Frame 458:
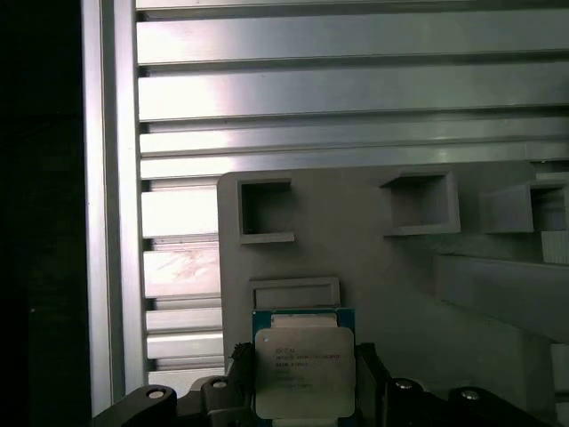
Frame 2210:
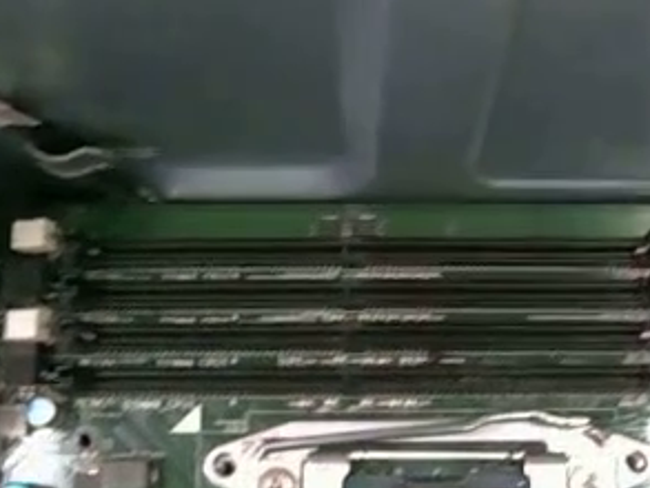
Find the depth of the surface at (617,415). It's about 7.9 inches away.
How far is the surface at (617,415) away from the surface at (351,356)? About 2.5 inches apart.
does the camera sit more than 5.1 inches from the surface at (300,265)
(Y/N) Y
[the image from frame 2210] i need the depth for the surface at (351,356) Around 8.1 inches.
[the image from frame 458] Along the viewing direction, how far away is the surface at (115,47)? Maybe 9.5 inches.
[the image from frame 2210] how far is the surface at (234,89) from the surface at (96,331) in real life About 2.8 inches.
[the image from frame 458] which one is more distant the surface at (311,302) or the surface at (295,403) The surface at (311,302) sits farther back.
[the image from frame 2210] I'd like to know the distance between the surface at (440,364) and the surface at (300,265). Straight line: 1.6 inches.
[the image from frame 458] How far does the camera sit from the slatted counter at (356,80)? Around 9.6 inches.
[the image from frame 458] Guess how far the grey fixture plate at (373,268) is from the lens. Estimated at 9.2 inches.
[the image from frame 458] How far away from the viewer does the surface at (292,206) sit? Close to 9.2 inches.
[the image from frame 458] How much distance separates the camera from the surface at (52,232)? Somewhere near 41.5 inches.
